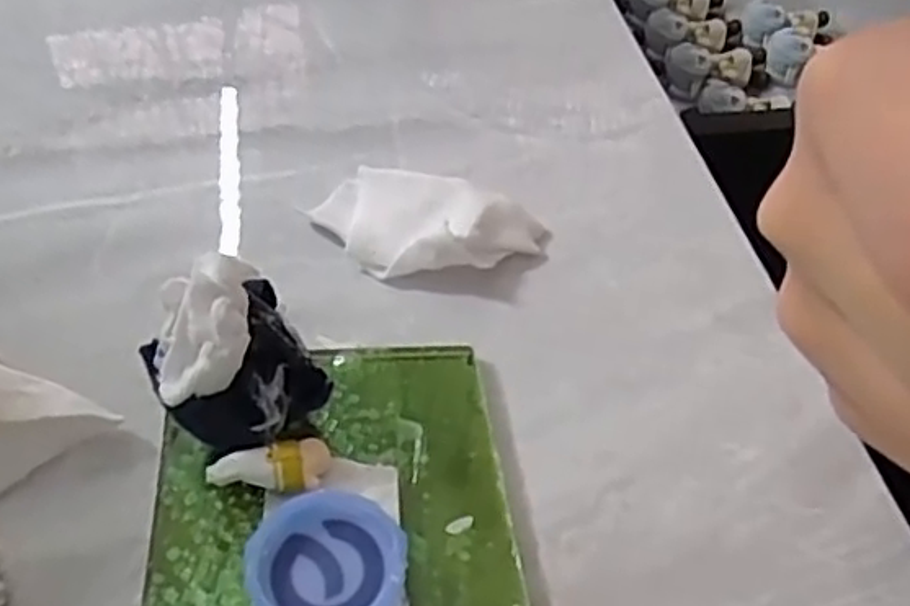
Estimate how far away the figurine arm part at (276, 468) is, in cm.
16.6
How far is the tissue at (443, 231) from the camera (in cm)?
21.8
